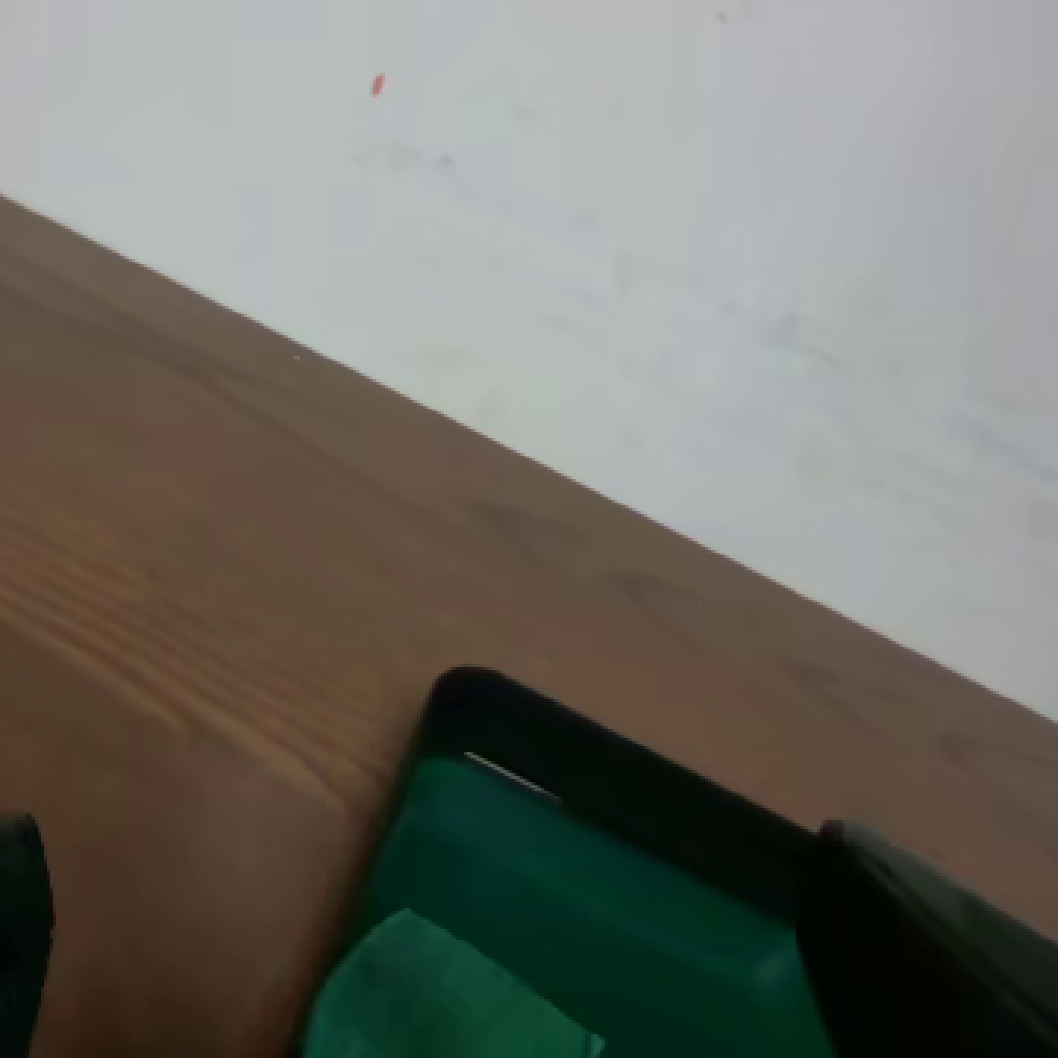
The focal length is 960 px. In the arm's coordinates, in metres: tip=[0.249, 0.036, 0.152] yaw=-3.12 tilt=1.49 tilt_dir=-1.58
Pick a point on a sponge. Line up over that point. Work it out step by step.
Sponge: pixel (436, 1009)
Going straight down, the gripper lands: below the picture
Gap right in the picture: about 0.063 m
Gap up in the picture: about 0.081 m
Picture right, in the arm's axes = (cos(yaw), sin(yaw)) = (cos(-3.12), sin(-3.12)) = (-1.000, -0.022)
Picture up, in the arm's axes = (-sin(yaw), cos(yaw)) = (0.022, -1.000)
Move = gap right * picture right + gap up * picture up = 0.063 * (-1.000, -0.022) + 0.081 * (0.022, -1.000) = (-0.061, -0.082) m
New position = tip + move = (0.249, 0.036) + (-0.061, -0.082) = (0.188, -0.046) m
Distance to move = sqrt((-0.061)^2 + (-0.082)^2) = 0.102 m
Lined up before moving (within 0.02 m)? 0.102 >= 0.02, so no
